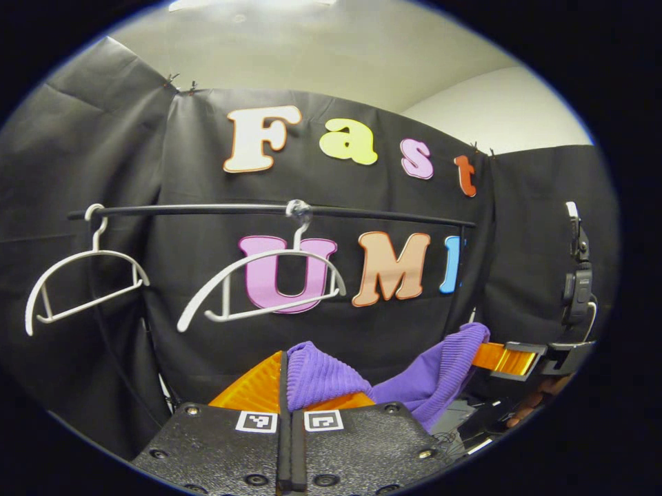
the surface at 196,200 distance from viewpoint:
60.0 centimeters
lens-to-surface at 358,264 distance:
73.5 centimeters
Euclidean the surface at 196,200–the surface at 414,316:
93.0 centimeters
far object the surface at 298,162 vs the surface at 414,316:
The surface at 414,316
